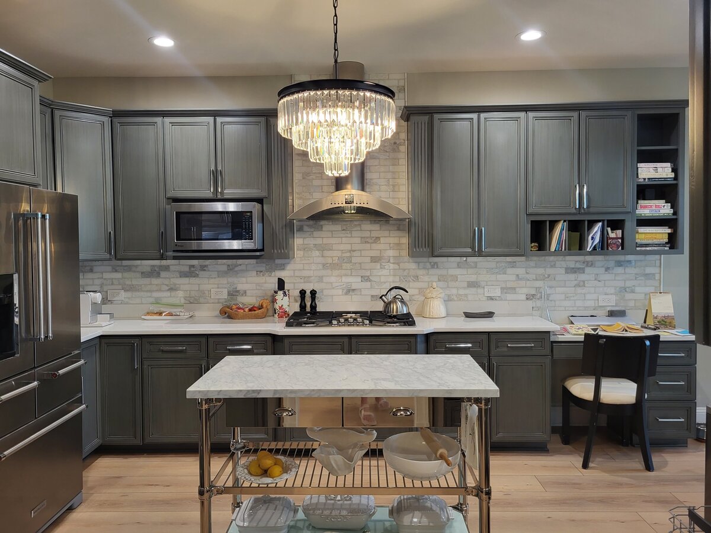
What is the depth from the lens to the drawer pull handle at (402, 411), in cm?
216.7
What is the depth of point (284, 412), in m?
2.278
